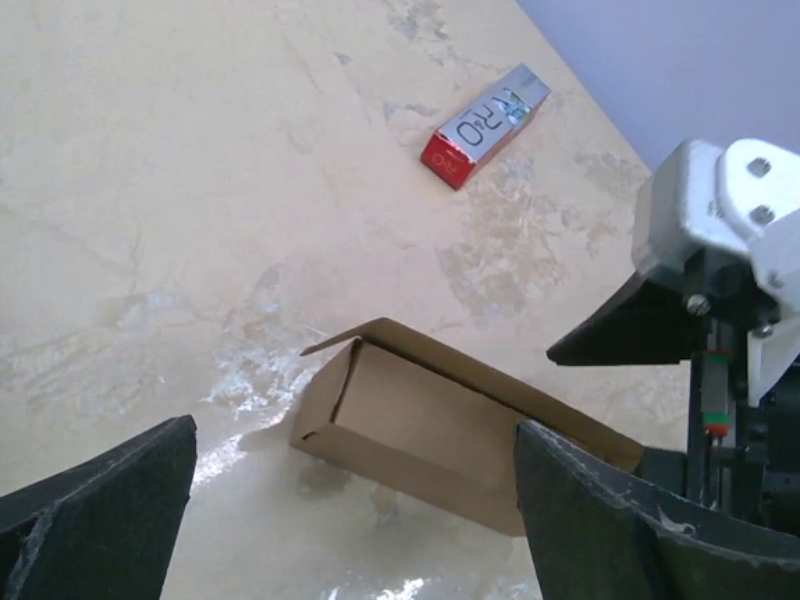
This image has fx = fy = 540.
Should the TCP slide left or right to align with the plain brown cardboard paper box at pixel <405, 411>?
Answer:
right
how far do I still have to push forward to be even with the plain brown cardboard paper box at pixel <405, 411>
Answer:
0.086 meters
